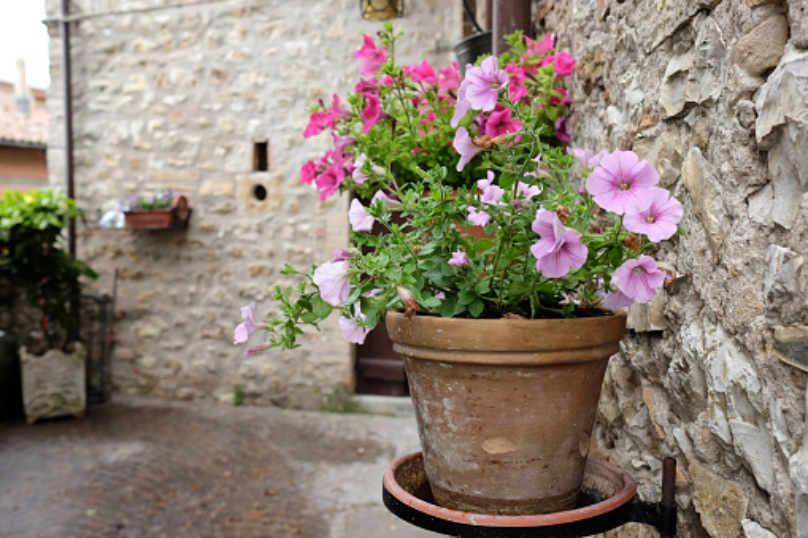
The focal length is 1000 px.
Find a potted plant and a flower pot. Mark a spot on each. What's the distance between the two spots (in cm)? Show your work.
Potted plant: pixel (492, 286), depth ≈ 97.8 cm
Flower pot: pixel (507, 407), depth ≈ 93.0 cm
Gap across the image ≈ 11.2 cm
Depth gap = 97.8 - 93.0 = 4.8 cm
Straight-line distance = sqrt(gap across the image^2 + depth gap^2) = sqrt(11.2^2 + 4.8^2) = 12.2 cm
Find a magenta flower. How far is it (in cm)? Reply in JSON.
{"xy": [621, 181], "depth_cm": 88.9}
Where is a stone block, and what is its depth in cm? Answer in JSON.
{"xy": [705, 197], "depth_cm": 96.7}
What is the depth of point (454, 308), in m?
0.967
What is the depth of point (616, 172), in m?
0.886
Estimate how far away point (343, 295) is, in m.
0.954
